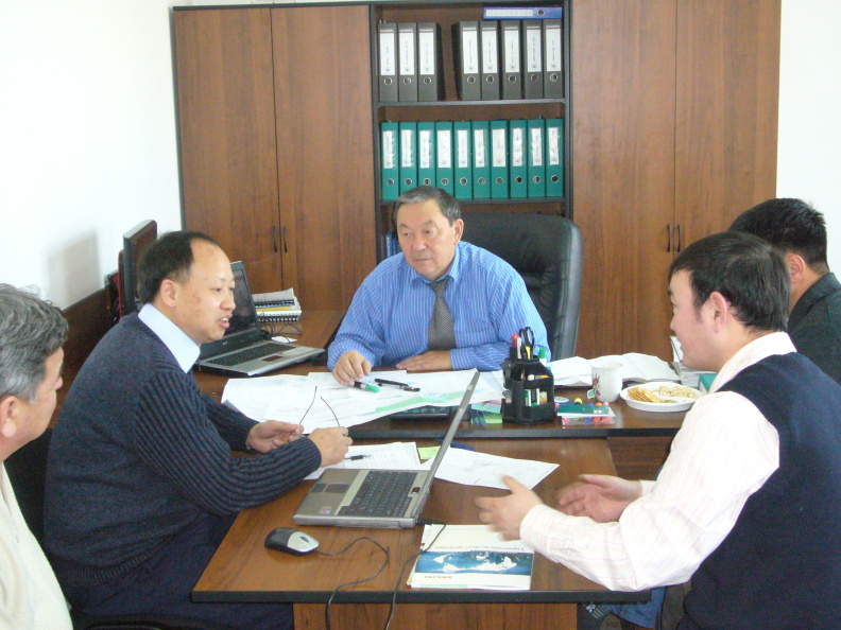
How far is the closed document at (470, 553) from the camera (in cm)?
222.0
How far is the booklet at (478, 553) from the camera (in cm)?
222.0
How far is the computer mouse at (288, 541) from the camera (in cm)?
228.5
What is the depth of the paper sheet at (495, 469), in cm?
274.1
